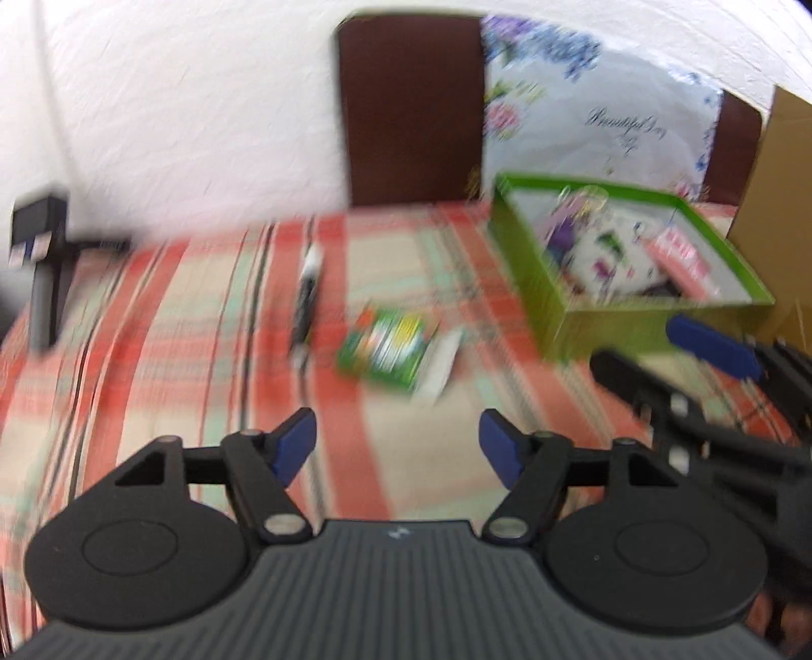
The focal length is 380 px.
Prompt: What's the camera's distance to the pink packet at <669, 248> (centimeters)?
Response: 28.0 cm

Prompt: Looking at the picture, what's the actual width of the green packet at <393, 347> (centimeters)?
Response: 7.7 cm

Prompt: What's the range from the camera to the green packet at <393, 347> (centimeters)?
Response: 26.6 cm

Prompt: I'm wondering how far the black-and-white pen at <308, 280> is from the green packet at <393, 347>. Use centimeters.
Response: 11.8 cm

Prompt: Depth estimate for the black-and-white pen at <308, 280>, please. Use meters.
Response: 0.335 m

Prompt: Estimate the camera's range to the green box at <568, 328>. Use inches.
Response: 9.5 in

